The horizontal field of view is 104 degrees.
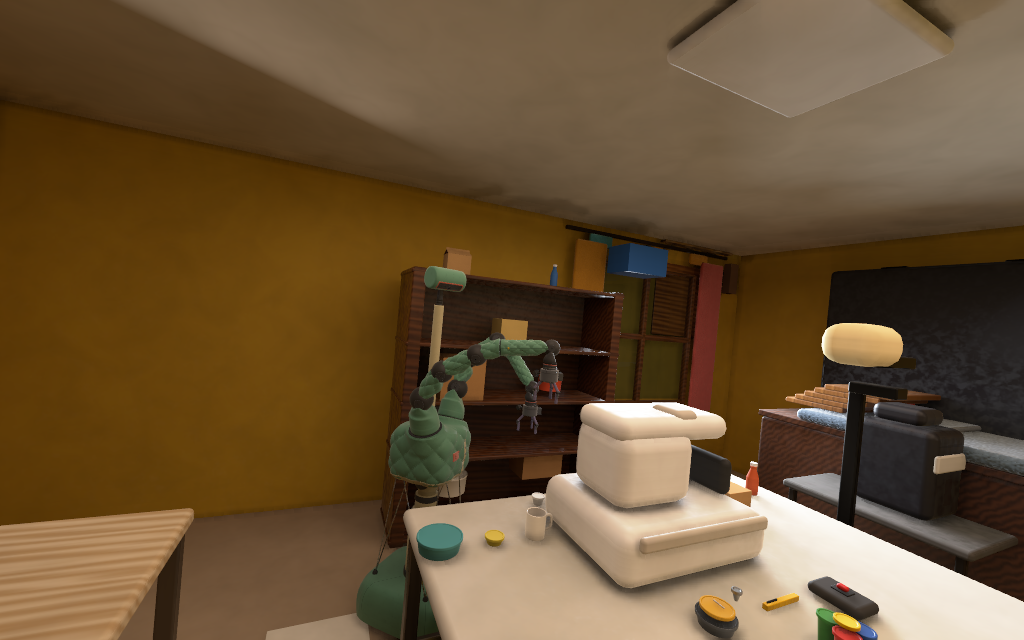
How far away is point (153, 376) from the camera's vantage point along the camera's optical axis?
8.811 ft

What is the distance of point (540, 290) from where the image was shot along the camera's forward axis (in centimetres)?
331.3

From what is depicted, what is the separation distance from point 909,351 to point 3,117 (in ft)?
20.956

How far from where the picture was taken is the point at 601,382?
339.5cm

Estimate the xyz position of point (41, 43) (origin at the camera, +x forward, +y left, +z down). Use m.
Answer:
(1.736, 2.033, -1.194)

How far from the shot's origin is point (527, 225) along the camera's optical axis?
3756mm

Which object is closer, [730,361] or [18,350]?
[18,350]

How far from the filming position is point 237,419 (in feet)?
9.482

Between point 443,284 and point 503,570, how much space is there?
50.58 inches

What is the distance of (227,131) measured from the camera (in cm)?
251.4

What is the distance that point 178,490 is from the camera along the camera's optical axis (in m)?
2.769

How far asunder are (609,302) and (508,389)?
1.130 m

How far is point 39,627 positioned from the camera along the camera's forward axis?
3.099 ft

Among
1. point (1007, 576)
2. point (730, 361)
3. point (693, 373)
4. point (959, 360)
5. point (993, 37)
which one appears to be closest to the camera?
point (993, 37)

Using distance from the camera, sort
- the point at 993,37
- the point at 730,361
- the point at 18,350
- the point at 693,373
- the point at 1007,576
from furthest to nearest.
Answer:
the point at 730,361, the point at 693,373, the point at 18,350, the point at 1007,576, the point at 993,37

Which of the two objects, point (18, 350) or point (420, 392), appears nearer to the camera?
point (420, 392)

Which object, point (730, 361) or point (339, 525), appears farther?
point (730, 361)

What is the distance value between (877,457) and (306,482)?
3865mm

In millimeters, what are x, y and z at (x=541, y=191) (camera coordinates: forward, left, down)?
(3144, -231, -1005)

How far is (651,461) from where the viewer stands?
1440 mm

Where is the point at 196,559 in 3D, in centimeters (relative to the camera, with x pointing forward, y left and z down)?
(239.0, 187.6, 142.4)

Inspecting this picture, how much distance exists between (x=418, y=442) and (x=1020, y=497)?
320.8 centimetres

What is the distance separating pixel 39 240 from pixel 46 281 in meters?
0.248
